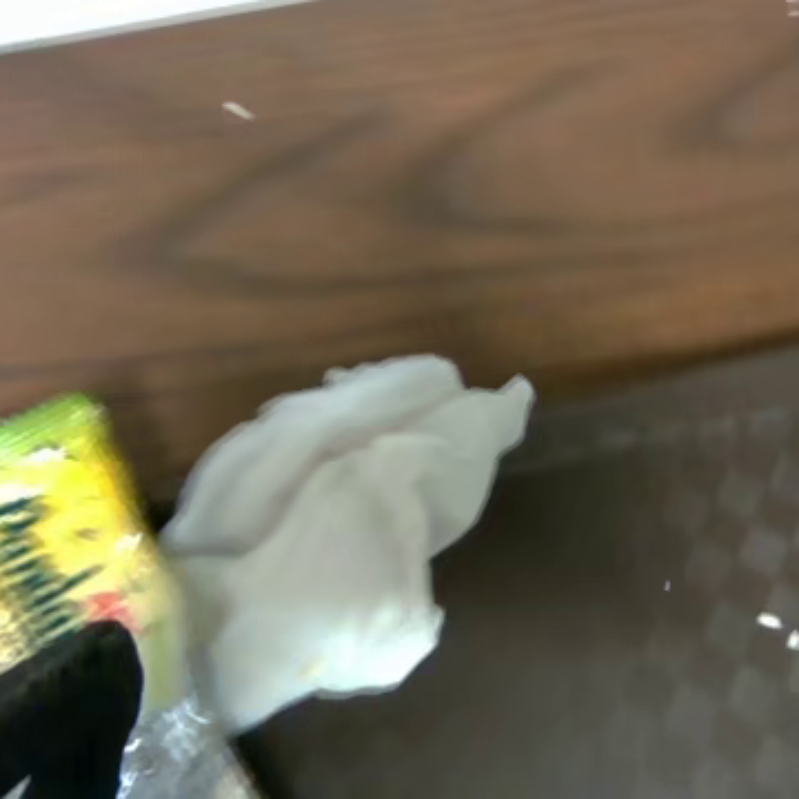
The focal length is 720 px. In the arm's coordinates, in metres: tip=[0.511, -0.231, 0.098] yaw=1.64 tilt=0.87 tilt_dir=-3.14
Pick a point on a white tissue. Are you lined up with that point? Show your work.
White tissue: at (340, 487)
Spot straight below the gripper: (441, 685)
Error right in the picture ≈ -0.027 m
Error up in the picture ≈ 0.046 m
Picture right, in the arm's axes = (cos(yaw), sin(yaw)) = (cos(1.64), sin(1.64)) = (-0.069, 0.998)
Picture up, in the arm's axes = (-sin(yaw), cos(yaw)) = (-0.998, -0.069)
Move = error right · picture right + error up · picture up = -0.027 · (-0.069, 0.998) + 0.046 · (-0.998, -0.069) = (-0.044, -0.030) m
New position = tip + move = (0.511, -0.231) + (-0.044, -0.030) = (0.467, -0.261) m
Distance to move = √((-0.044)² + (-0.030)²) = 0.053 m
Lined up (within 0.02 m)? 0.053 ≥ 0.02, so no
